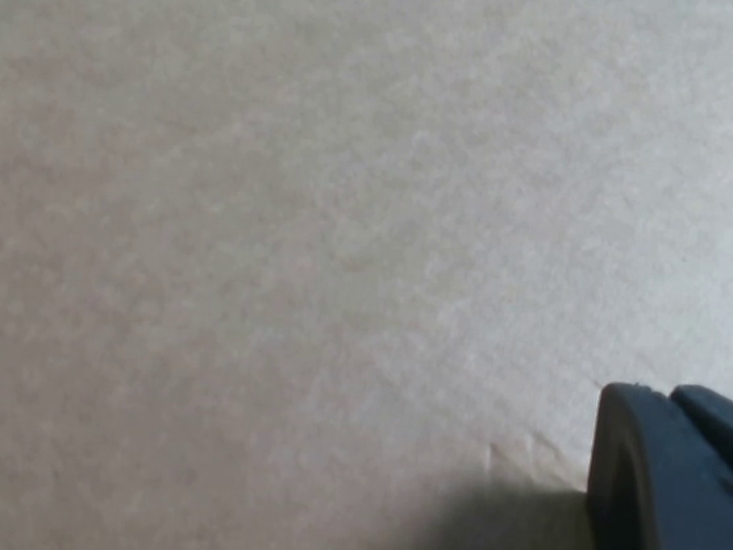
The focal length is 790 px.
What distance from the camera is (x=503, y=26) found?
22.4 centimetres

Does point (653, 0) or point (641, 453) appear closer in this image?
point (641, 453)

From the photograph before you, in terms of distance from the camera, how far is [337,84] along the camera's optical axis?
0.192m

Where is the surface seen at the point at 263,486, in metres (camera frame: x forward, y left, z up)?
(0.132, 0.017, -0.035)

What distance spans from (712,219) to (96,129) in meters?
0.148

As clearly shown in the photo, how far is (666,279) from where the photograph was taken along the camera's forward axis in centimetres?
18.7

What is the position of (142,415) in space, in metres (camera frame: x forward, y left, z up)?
(0.133, 0.038, -0.024)

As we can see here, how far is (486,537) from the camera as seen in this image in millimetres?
138

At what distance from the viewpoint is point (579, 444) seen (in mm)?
154

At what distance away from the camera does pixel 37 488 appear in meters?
0.122

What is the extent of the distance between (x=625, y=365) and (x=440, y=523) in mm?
57

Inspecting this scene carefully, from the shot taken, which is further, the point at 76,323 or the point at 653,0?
the point at 653,0

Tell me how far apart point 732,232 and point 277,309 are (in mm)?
121

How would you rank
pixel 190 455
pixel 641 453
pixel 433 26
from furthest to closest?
pixel 433 26 → pixel 190 455 → pixel 641 453

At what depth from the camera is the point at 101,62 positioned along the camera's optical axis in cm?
17.5

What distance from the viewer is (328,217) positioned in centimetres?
16.9

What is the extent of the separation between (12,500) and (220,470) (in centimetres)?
3.2

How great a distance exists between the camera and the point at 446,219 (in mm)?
178

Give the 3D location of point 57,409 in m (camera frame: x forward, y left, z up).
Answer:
(0.130, 0.050, -0.022)

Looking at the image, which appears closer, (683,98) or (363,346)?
(363,346)

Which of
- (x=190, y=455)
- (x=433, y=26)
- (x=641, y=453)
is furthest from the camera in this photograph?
(x=433, y=26)

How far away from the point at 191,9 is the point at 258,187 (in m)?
0.055

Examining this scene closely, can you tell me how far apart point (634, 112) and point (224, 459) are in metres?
0.149
